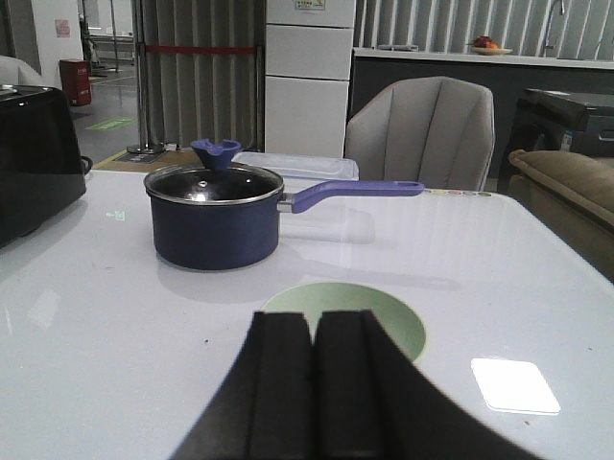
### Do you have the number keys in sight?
No

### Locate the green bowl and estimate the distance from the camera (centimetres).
(384, 311), 42 centimeters

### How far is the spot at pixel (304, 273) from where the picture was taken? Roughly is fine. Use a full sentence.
The range from the camera to the spot at pixel (304, 273) is 57 centimeters.

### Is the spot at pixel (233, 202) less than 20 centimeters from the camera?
No

